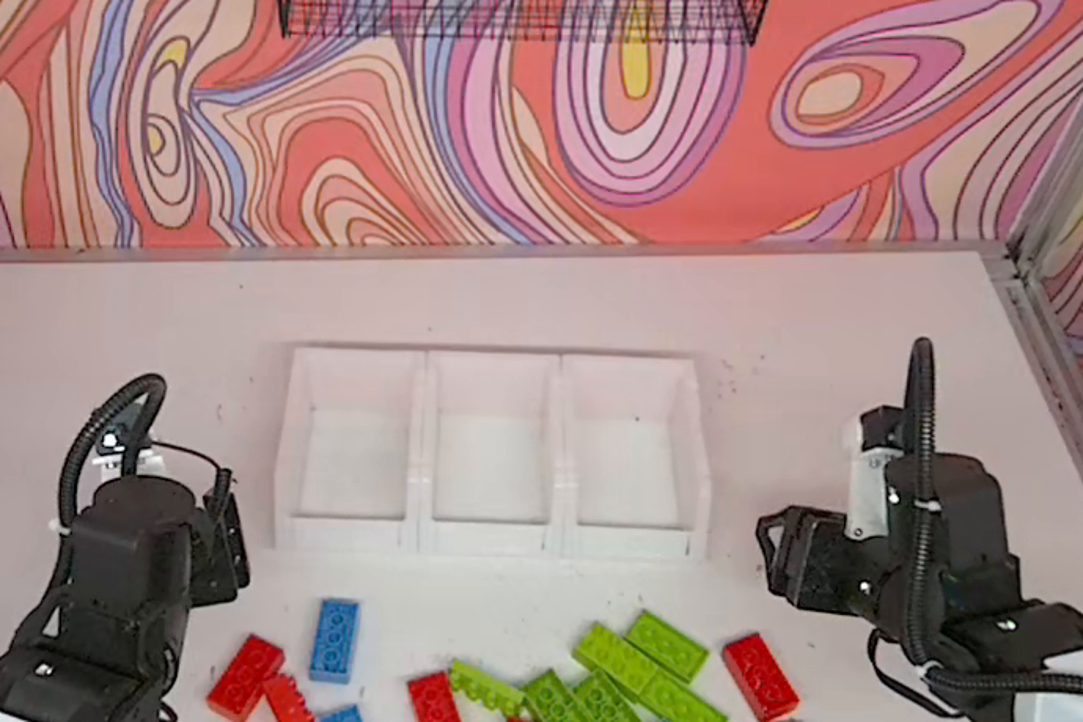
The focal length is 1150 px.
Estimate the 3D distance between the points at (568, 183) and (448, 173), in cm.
12.9
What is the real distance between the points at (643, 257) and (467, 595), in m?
0.476
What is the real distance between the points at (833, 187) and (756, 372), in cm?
24.0
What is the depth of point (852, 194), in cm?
124.6
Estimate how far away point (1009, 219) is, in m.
1.274
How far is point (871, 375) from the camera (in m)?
1.141
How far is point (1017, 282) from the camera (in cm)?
126.2
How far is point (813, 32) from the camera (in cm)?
109.1
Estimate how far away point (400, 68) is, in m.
1.128
